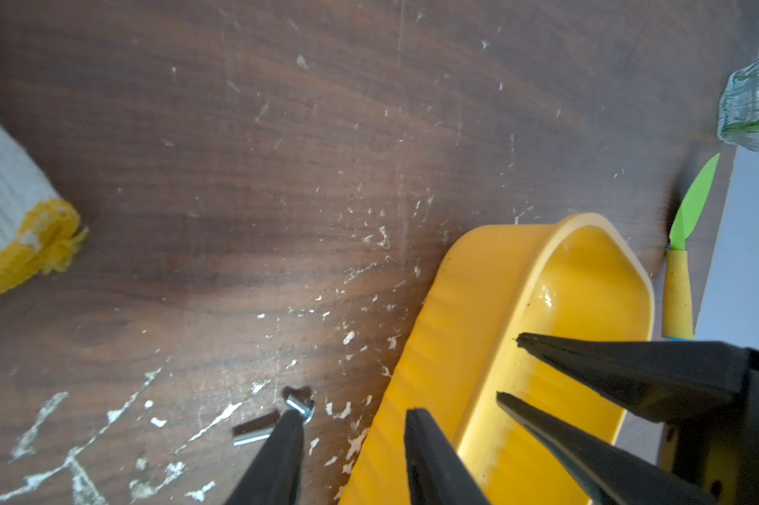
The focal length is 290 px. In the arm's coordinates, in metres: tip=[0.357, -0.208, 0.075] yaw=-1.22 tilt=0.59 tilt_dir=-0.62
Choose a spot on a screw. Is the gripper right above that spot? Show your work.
Screw: pixel (308, 407)
Going straight down, the gripper lands at: (290, 347)
Error right in the picture ≈ 0.007 m
Error up in the picture ≈ -0.031 m
Picture right, in the arm's axes = (cos(yaw), sin(yaw)) = (cos(-1.22), sin(-1.22)) = (0.344, -0.939)
Picture up, in the arm's axes = (-sin(yaw), cos(yaw)) = (0.939, 0.344)
Move = error right · picture right + error up · picture up = 0.007 · (0.344, -0.939) + (-0.031) · (0.939, 0.344) = (-0.027, -0.017) m
New position = tip + move = (0.357, -0.208) + (-0.027, -0.017) = (0.330, -0.225) m
Distance to move = √((-0.027)² + (-0.017)²) = 0.032 m
Lined up (within 0.02 m)? 0.032 ≥ 0.02, so no
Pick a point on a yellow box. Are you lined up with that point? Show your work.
Yellow box: pixel (558, 280)
Going straight down, the gripper lands at: (290, 347)
Error right in the picture ≈ 0.205 m
Error up in the picture ≈ 0.014 m
Picture right, in the arm's axes = (cos(yaw), sin(yaw)) = (cos(-1.22), sin(-1.22)) = (0.344, -0.939)
Picture up, in the arm's axes = (-sin(yaw), cos(yaw)) = (0.939, 0.344)
Move = error right · picture right + error up · picture up = 0.205 · (0.344, -0.939) + 0.014 · (0.939, 0.344) = (0.084, -0.188) m
New position = tip + move = (0.357, -0.208) + (0.084, -0.188) = (0.441, -0.396) m
Distance to move = √(0.084² + (-0.188)²) = 0.206 m
Lined up (within 0.02 m)? 0.206 ≥ 0.02, so no
